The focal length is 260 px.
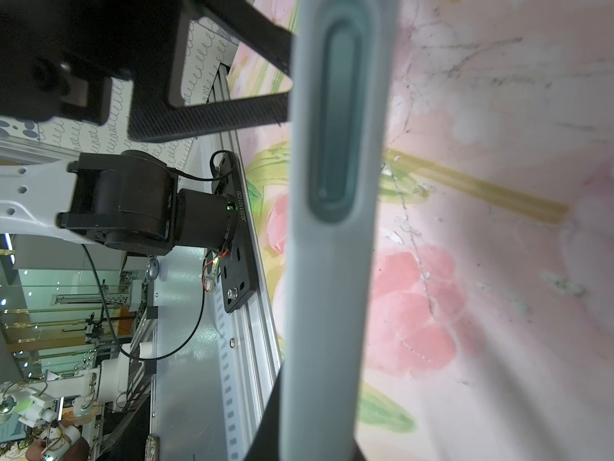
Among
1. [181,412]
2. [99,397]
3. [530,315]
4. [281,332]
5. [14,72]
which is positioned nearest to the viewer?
[14,72]

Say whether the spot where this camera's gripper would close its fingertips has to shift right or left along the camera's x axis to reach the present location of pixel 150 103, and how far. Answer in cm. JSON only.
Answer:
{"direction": "left", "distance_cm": 5.6}

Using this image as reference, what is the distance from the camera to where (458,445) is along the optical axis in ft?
0.367

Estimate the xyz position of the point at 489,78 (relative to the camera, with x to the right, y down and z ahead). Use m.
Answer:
(0.081, -0.063, 0.116)

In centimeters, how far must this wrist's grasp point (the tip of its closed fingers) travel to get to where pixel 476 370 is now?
7.3

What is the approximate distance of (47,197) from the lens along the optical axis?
211 mm

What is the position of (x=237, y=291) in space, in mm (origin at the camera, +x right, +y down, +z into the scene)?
(-76, 61, 280)

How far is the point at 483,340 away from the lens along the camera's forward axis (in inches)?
4.27

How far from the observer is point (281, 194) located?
25.0cm

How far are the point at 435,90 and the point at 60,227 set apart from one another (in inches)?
11.78

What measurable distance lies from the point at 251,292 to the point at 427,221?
0.191m

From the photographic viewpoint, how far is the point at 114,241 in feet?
0.762

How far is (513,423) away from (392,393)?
5.1 centimetres

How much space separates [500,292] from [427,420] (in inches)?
2.55

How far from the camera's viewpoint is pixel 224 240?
0.308 m

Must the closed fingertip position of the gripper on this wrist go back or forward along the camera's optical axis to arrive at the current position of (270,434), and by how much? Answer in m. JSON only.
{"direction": "back", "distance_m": 0.033}

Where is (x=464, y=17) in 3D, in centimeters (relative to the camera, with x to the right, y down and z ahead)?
(7.7, -9.7, 12.7)

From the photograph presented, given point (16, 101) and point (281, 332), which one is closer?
point (16, 101)

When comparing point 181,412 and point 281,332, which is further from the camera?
point 181,412

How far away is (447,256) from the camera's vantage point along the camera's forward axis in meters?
0.123

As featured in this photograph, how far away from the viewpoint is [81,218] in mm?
214

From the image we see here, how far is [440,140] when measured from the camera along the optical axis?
131mm

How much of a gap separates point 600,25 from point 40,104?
193 mm

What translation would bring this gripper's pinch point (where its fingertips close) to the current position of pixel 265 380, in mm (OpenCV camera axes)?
(-36, 78, 140)

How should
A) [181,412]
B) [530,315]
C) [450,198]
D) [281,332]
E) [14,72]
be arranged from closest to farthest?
1. [14,72]
2. [530,315]
3. [450,198]
4. [281,332]
5. [181,412]

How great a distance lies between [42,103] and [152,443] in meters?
0.631

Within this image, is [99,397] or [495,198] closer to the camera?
[495,198]
